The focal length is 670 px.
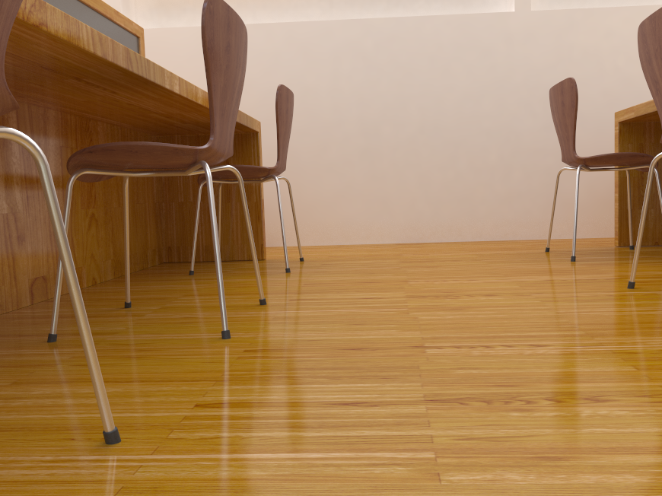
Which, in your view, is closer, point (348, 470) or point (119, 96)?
point (348, 470)

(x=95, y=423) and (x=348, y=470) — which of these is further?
(x=95, y=423)

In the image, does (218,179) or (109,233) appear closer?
(109,233)

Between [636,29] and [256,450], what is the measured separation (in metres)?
3.49

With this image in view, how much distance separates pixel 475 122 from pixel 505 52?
400 millimetres

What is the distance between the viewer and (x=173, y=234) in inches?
118

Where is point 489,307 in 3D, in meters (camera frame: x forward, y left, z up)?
(1.59, -0.38, -0.14)

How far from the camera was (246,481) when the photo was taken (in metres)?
0.67

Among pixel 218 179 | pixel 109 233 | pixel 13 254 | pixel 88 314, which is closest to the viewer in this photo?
pixel 88 314

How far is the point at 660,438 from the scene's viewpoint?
0.74 meters

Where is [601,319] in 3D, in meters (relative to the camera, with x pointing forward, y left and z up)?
(1.41, -0.57, -0.15)

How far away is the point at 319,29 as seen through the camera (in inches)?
143

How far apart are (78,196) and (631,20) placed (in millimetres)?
2894

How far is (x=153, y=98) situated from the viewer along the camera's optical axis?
1.86m

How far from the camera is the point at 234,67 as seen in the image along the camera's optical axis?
150cm

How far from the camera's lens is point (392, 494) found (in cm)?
63

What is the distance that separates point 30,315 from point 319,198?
7.01 feet

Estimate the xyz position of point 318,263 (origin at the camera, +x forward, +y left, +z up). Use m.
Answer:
(2.75, 0.05, -0.06)

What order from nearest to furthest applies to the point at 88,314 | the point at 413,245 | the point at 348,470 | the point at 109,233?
1. the point at 348,470
2. the point at 88,314
3. the point at 109,233
4. the point at 413,245

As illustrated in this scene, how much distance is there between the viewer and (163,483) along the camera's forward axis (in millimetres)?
674

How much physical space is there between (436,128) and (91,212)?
6.48 feet

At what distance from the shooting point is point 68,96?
1.78 metres

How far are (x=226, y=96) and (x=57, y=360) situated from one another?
0.65 metres
